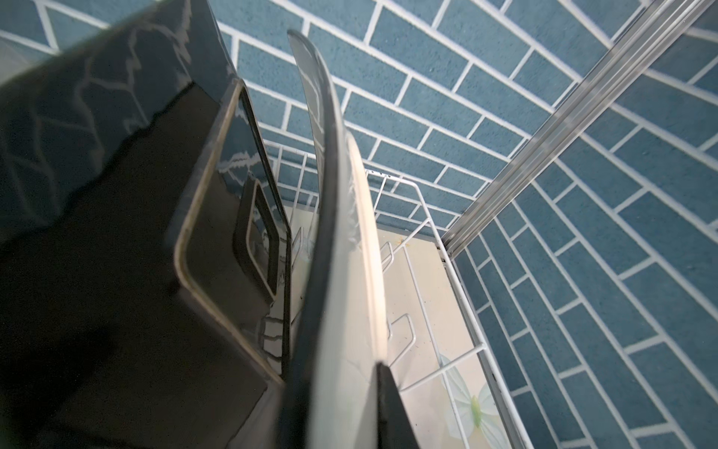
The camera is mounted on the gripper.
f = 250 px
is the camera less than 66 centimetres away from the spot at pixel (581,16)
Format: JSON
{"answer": true}

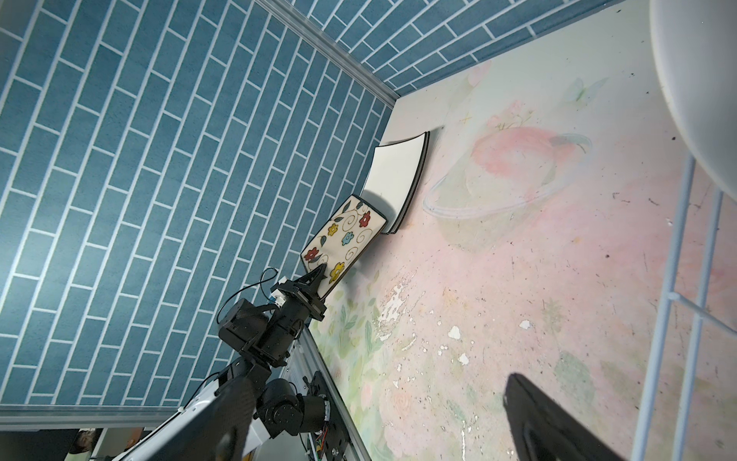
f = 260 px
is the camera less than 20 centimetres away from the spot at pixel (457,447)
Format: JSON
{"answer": false}

